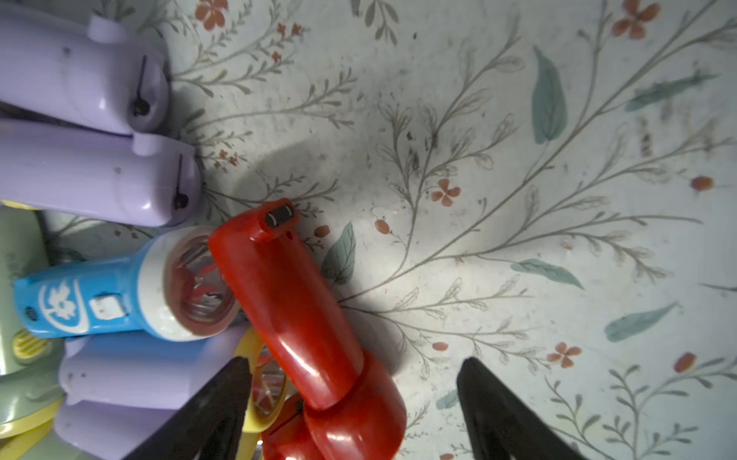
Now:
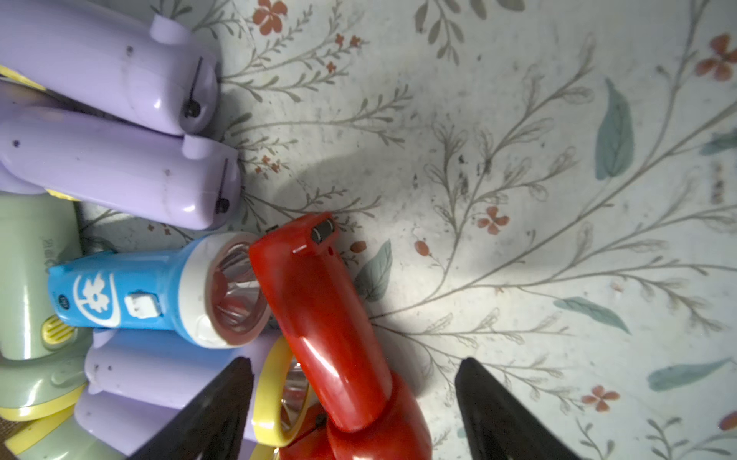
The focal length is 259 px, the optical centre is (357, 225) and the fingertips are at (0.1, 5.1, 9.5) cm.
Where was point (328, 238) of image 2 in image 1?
[285, 223]
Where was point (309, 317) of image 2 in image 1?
[274, 302]
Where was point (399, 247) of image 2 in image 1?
[360, 227]
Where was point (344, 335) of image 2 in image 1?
[310, 317]
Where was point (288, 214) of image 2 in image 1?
[250, 205]
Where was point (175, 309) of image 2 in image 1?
[137, 306]
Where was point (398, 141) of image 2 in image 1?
[348, 123]
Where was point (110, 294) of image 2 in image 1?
[75, 299]
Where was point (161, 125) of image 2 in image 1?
[109, 125]
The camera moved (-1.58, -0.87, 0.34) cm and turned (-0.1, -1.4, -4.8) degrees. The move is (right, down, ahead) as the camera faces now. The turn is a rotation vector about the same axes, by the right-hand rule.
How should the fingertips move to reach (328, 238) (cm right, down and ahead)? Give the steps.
Match in image 1: (285, 223)
Lens distortion: small
Without the rotation = (285, 223) rotated by (0.1, 1.4, 4.8) degrees = (292, 217)
Shift in x = 292 - 328 = -36 px
Pixels from centre = 292 - 357 = -65 px
Depth = (focal length * move right - pixels from centre * move ahead) / shift = (259 * (-1.58) - (-65) * 0.34) / (-36) = (-409.22 - (-22.1)) / (-36) = -387.12 / (-36) = 10.8 cm
Right of the camera = (x - centre x) * depth / focal length = (328 - 357) * 10.8 / 259 = -1.2 cm
Down from the camera = (y - centre y) * depth / focal length = (238 - 225) * 10.8 / 259 = 0.5 cm
From the fingertips = (right, down, depth) - fingertips = (-1.2, 0.5, 10.8) - (0.1, 5.1, 9.5) = (-1.3, -4.6, 1.3) cm
Between the fingers? no
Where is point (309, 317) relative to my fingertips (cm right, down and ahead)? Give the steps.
Match in image 1: (274, 302)
Lens distortion: small
Without the rotation = (274, 302) rotated by (0.1, 1.4, 4.8) degrees = (275, 294)
Shift in x = 275 - 309 = -34 px
Pixels from centre = 275 - 357 = -82 px
Depth = (focal length * move right - pixels from centre * move ahead) / shift = (259 * (-1.58) - (-82) * 0.34) / (-34) = (-409.22 - (-27.88)) / (-34) = -381.34 / (-34) = 11.2 cm
Right of the camera ~ -2.0 cm
Down from the camera ~ 3.7 cm
From the fingertips = (right, down, depth) - fingertips = (-2.0, 3.7, 11.2) - (0.1, 5.1, 9.5) = (-2.1, -1.4, 1.7) cm
Between the fingers? no
